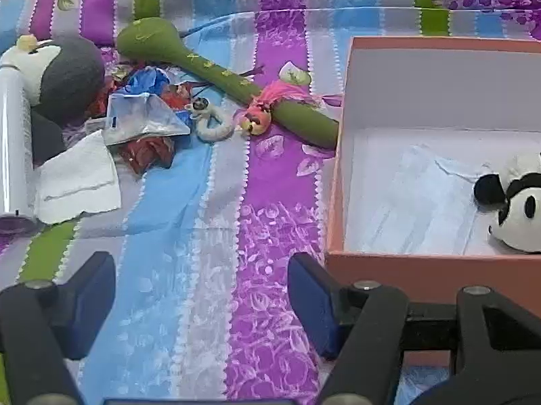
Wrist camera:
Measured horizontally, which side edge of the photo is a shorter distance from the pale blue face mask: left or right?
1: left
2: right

2

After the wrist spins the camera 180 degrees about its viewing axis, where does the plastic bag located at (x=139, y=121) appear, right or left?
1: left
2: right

2

